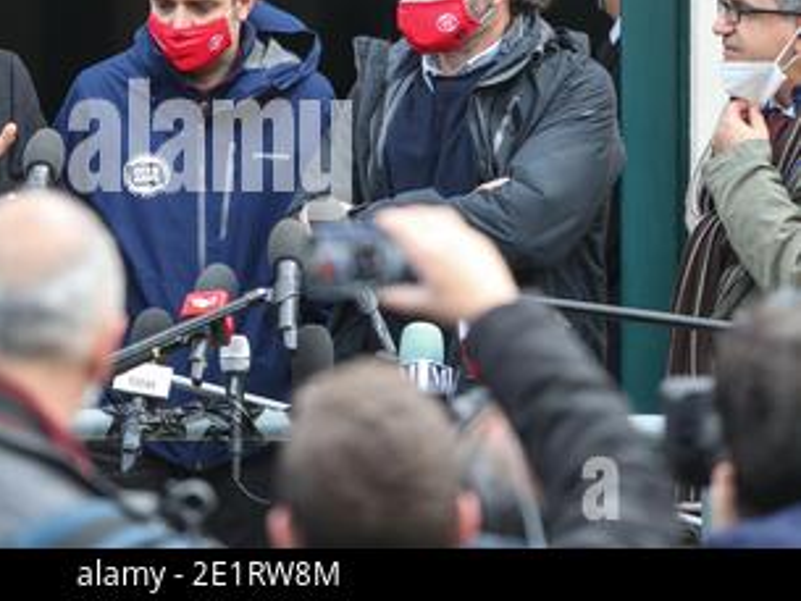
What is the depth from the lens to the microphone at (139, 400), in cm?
1223.6
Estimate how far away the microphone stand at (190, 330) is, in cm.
1171.9
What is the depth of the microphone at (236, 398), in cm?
1215.9
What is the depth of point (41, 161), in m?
12.166
